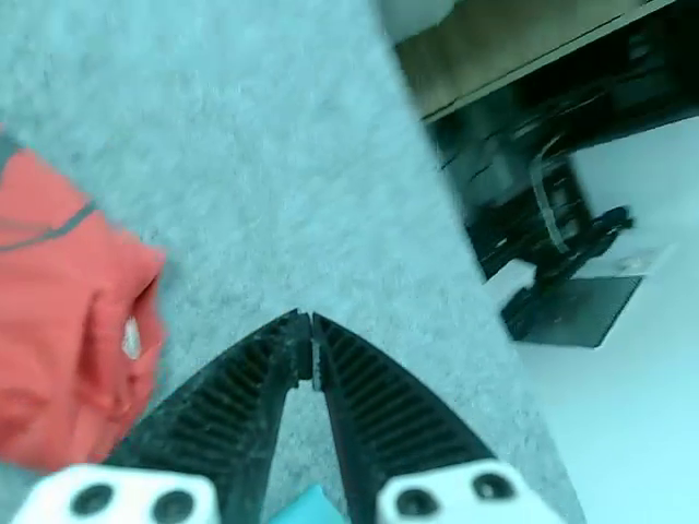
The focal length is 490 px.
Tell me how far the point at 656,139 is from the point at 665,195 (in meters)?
0.163

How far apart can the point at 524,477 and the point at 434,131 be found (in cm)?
112.6

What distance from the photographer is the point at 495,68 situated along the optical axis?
3.456 feet

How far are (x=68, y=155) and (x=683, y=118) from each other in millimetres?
1488

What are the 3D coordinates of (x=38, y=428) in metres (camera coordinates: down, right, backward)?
(0.083, -0.147, -0.240)

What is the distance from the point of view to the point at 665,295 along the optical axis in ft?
3.680

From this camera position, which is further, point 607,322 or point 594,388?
point 607,322

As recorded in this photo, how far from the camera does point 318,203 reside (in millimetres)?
349

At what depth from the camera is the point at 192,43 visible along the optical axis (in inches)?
12.37

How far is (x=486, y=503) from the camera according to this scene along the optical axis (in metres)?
0.075

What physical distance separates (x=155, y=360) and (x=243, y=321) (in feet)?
0.183

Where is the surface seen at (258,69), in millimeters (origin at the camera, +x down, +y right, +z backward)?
(-126, -57, -335)

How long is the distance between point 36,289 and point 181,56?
0.162 m

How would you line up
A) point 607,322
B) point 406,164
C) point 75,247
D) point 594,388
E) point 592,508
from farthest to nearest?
point 607,322
point 594,388
point 592,508
point 406,164
point 75,247

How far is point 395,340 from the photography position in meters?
0.372

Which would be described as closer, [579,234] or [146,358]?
[146,358]

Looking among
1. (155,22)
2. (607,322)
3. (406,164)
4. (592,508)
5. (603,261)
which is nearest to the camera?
(155,22)

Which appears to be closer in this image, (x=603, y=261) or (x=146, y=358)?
(x=146, y=358)

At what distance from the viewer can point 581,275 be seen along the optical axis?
137.8 cm

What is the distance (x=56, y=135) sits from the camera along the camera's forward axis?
269 millimetres

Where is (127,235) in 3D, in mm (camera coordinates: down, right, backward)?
(-12, -121, -279)

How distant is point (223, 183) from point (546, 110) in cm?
149.5

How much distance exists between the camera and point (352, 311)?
35.4 centimetres
